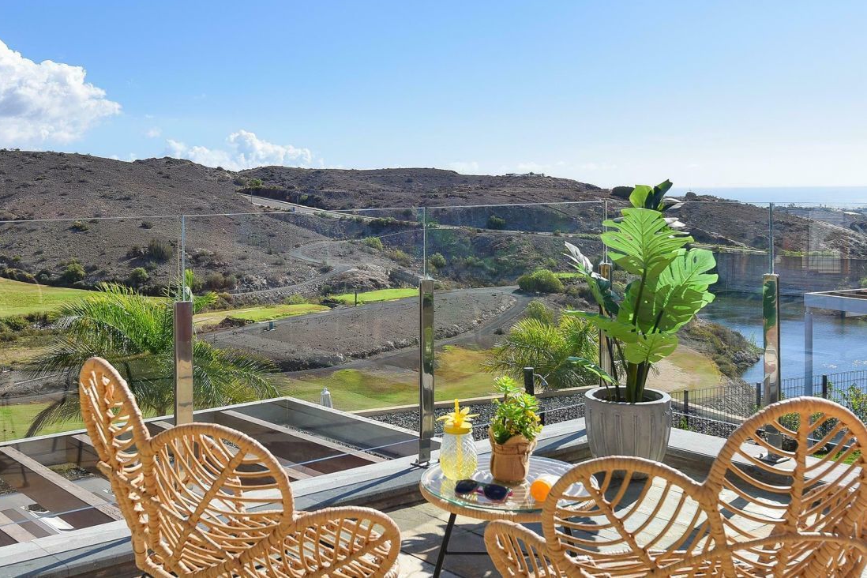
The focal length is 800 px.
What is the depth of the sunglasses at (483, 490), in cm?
256.4
